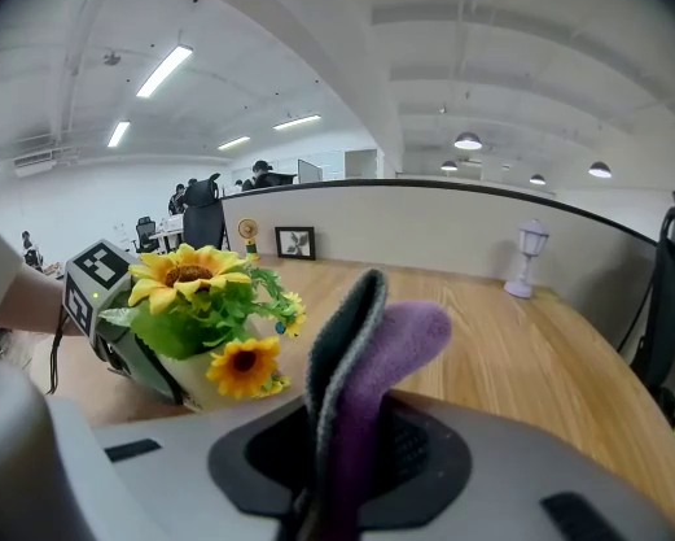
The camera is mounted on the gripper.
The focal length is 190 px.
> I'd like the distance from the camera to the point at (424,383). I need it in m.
Approximately 0.190 metres
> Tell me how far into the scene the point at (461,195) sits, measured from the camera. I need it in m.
Approximately 0.461 metres
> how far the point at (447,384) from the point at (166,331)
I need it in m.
Approximately 0.277 metres
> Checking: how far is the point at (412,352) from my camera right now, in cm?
Approximately 7.0 centimetres
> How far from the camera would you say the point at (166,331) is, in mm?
Approximately 111 millimetres
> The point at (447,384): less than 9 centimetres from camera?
No
